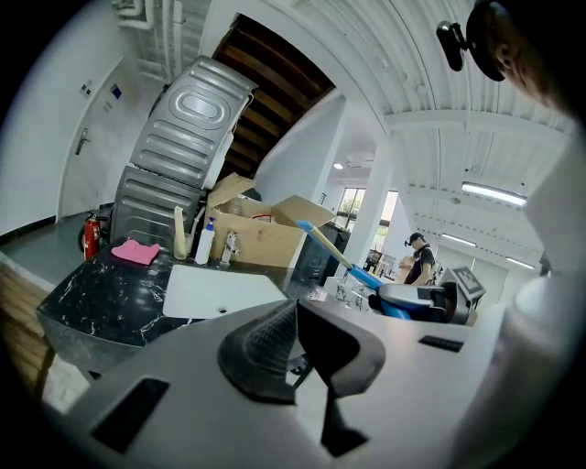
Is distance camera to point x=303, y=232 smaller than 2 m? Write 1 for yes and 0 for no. 1
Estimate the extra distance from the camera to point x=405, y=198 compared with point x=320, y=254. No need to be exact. 1.1 m
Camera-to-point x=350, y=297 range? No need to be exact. 1.0 m
